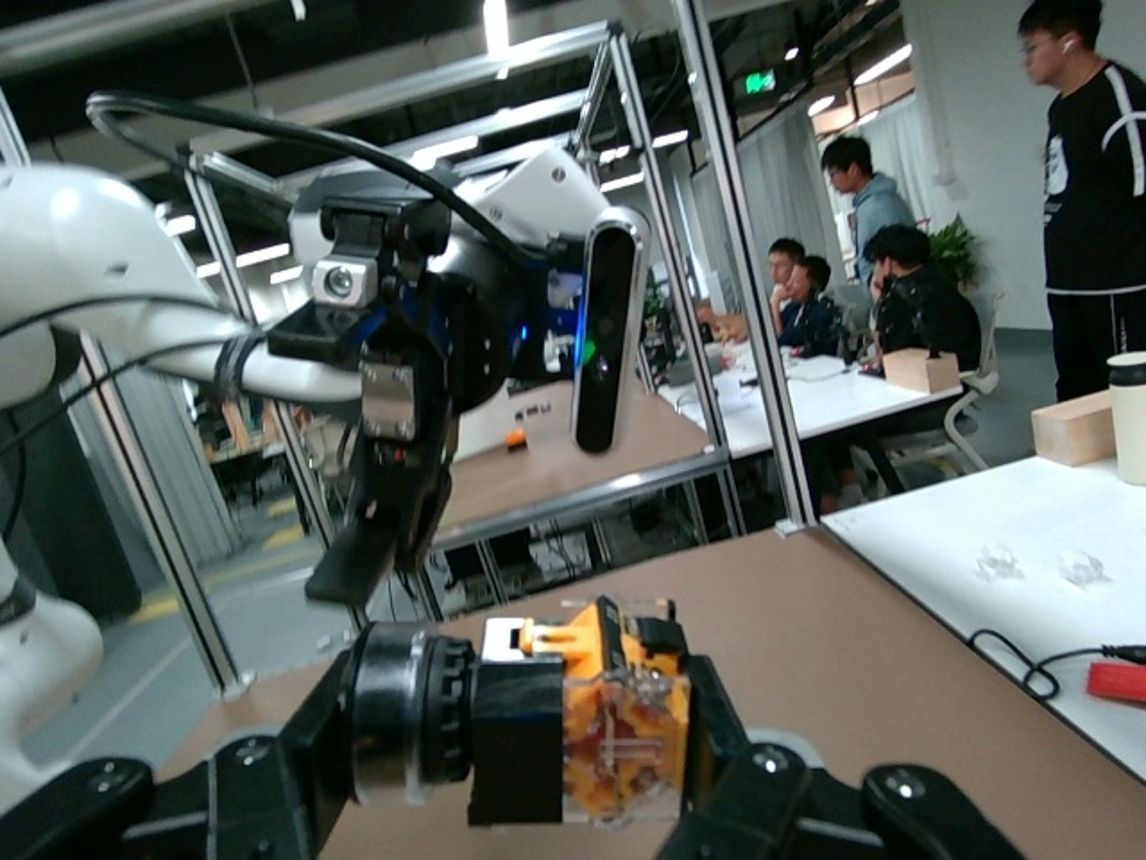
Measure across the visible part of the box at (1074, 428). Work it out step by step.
Physical size ≈ 11.6 cm
Opposite edges: (1067, 401), (1083, 462)
Size in pixels = √((1083 − 1067)² + (462 − 401)²) = 63 px
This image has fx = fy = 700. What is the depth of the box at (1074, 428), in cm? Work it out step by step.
Distance = focal length × physical size ÷ size in pixels = 700 × 11.6 ÷ 63 = 128.9 cm
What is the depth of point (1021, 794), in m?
0.639
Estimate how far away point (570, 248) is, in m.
0.296
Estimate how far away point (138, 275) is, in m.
0.385
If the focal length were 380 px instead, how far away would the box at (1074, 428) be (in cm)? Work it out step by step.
Distance = focal length × physical size ÷ size in pixels = 380 × 11.6 ÷ 63 = 70.0 cm
